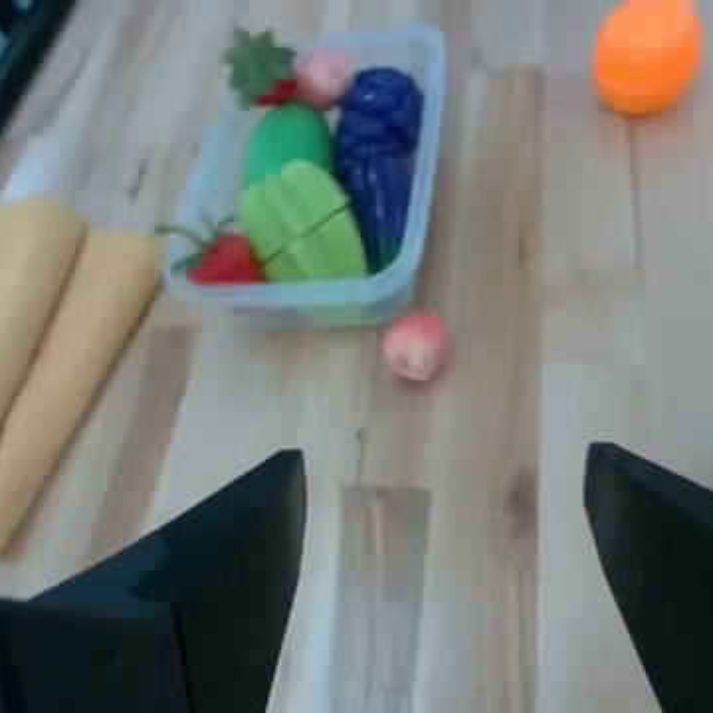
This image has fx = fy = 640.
If a cursor that belongs on the orange seen at (650, 32) sat on the small pink fruit seen at (418, 339) instead, which way would it be off, left or right? -> left
To stop the small pink fruit seen at (418, 339) from being pushed sideways into the orange seen at (650, 32), which side of the small pink fruit seen at (418, 339) should a stopper go on, right or left, as the camera sees it? -> right
If fog creeps into the image from the top edge, which of the orange seen at (650, 32) or the small pink fruit seen at (418, 339) is swallowed first? -> the orange
